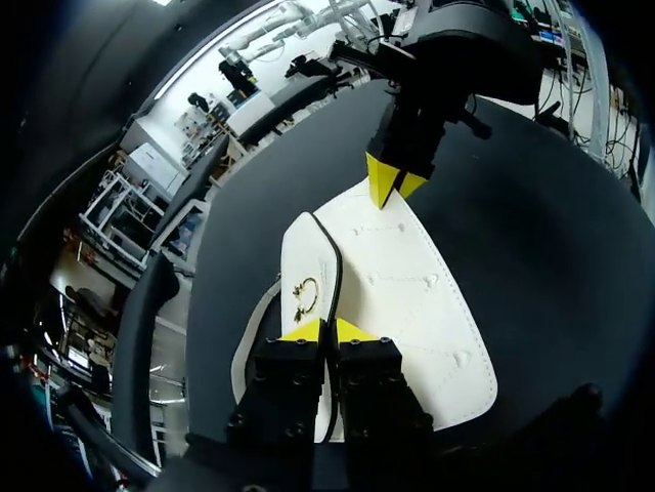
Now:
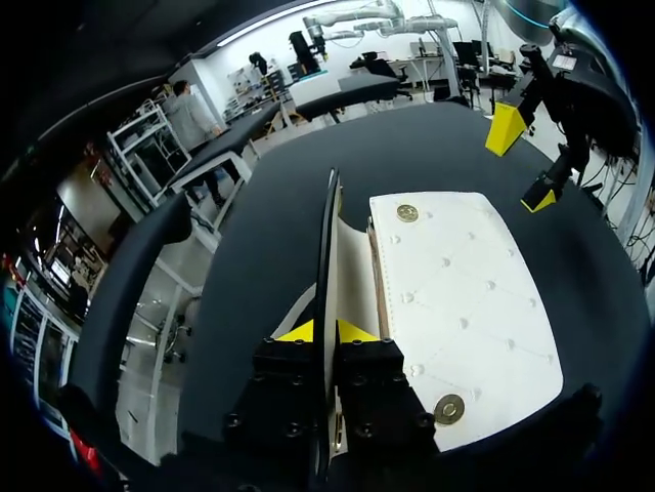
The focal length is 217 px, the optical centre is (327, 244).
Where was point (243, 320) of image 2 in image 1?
[217, 354]
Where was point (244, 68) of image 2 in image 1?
[187, 111]
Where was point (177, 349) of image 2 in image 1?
hidden
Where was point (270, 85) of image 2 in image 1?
[216, 119]
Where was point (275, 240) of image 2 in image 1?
[229, 277]
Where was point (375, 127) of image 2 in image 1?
[301, 135]
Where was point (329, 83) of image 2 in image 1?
[262, 103]
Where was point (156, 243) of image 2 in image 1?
[150, 306]
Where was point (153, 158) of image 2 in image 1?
[129, 225]
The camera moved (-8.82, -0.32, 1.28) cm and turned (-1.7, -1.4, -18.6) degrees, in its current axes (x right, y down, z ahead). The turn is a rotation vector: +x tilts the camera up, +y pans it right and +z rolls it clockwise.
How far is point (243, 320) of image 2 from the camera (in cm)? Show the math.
Match in image 1: (217, 354)
Lens distortion: too large to triangulate
Depth by eye ≈ 25.5 cm
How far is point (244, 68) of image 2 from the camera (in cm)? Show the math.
Match in image 1: (187, 111)
Lens distortion: too large to triangulate
Depth by eye ≈ 366.6 cm
